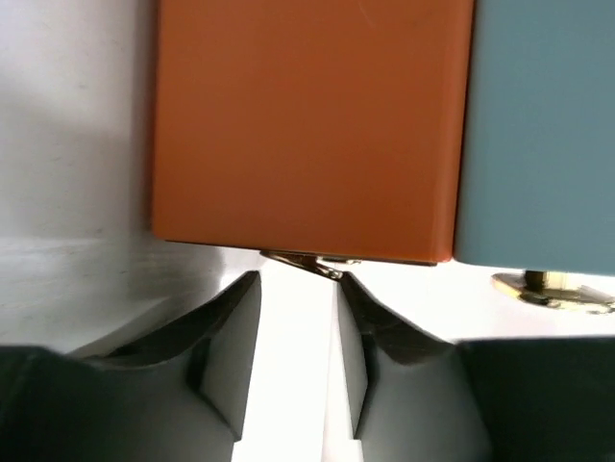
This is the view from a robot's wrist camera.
Q: Less than 110 millimetres from the camera: is that where point (301, 15) is? (yes/no)
A: yes
Q: What's the depth to the orange drawer seen at (303, 126)? Give it in millimetres. Digits only.
A: 82
Q: what depth is point (439, 109) at
Give it in millimetres. Digits only.
A: 77
Q: Compute the depth of point (435, 63) in camera coordinates. Give it in millimetres. Digits only.
A: 76
Q: So which is further, point (159, 290) or point (395, 131)?
A: point (159, 290)
Q: Give the 3D distance separating point (395, 131) and the orange drawer seen at (303, 126). Give it in millimetres. Digits only.
A: 20
Q: Can you tell how far point (339, 112) is from the camera? Give it in millimetres. Digits only.
A: 81
Q: depth from camera for point (421, 249)
Give it in millimetres. Digits only.
A: 80
